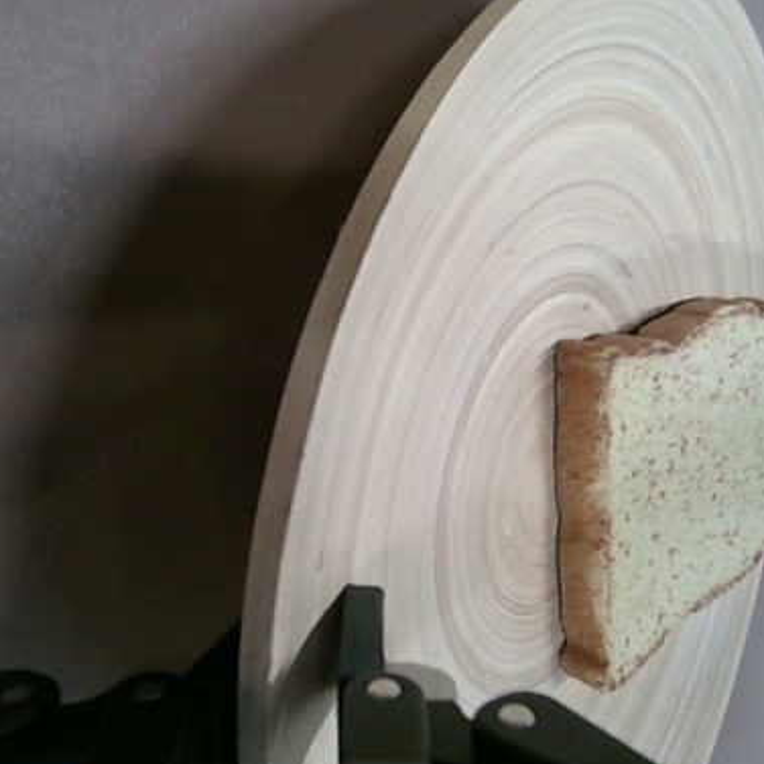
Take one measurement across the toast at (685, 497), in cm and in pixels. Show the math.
Real span ≈ 11.1 cm
Edges: (685, 301), (685, 618)
Span in the image = 618 − 301 = 317 px
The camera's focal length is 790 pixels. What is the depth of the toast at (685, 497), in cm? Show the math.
Depth = focal length × real span ÷ span in the image = 790 × 11.1 ÷ 317 = 27.7 cm
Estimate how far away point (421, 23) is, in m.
0.193
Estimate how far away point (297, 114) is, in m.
0.171
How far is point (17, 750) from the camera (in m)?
0.102
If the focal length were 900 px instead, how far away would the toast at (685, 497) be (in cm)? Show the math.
Depth = focal length × real span ÷ span in the image = 900 × 11.1 ÷ 317 = 31.5 cm
